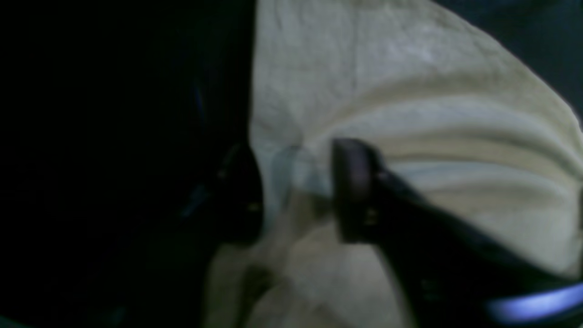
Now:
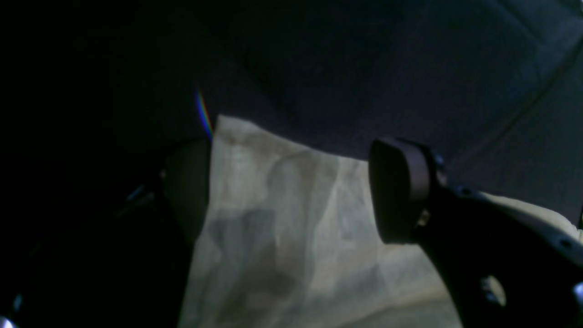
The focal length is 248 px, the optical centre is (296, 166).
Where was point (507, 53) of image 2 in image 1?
out of view
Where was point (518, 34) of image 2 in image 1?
out of view
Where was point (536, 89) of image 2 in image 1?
out of view
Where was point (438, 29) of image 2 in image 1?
out of view
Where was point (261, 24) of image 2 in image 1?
out of view
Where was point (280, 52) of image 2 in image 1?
out of view
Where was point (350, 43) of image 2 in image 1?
out of view
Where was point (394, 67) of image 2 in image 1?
out of view
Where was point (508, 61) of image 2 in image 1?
out of view
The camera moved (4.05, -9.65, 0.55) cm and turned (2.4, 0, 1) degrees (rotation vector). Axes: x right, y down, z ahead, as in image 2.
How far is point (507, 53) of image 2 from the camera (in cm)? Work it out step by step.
Match in image 1: out of view, so can't triangulate
Depth by eye ≈ 19.4 cm
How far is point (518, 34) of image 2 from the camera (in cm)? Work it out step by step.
Match in image 1: out of view, so can't triangulate
Depth by eye ≈ 19.8 cm
